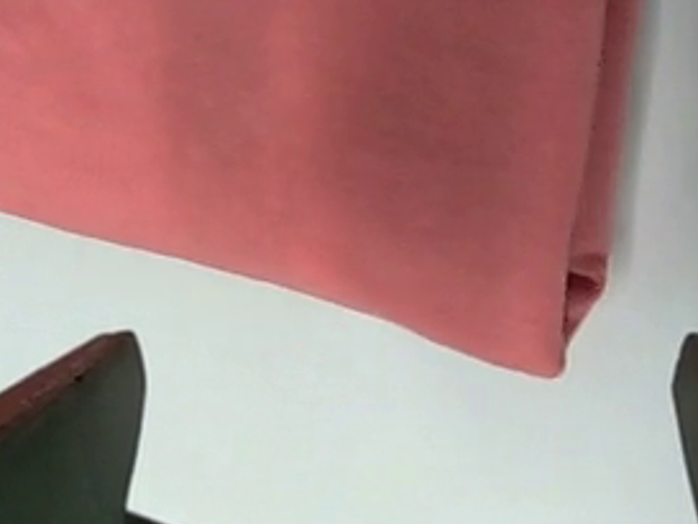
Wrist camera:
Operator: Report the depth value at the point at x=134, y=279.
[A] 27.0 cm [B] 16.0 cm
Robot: A
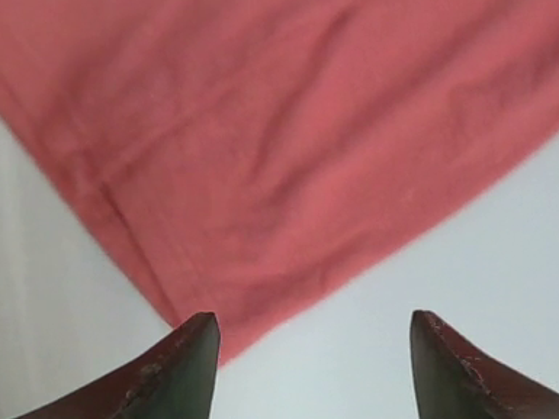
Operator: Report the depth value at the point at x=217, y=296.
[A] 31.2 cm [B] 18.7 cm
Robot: A
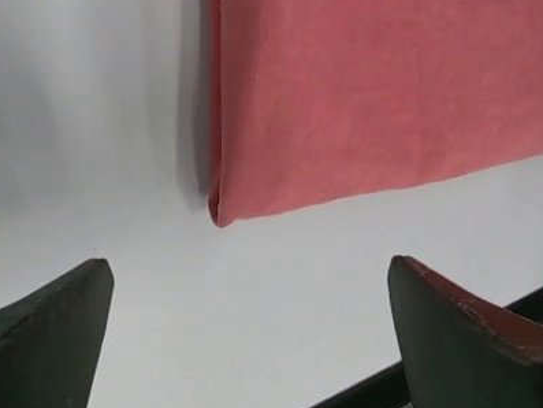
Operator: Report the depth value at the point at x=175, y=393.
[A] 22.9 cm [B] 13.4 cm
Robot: A
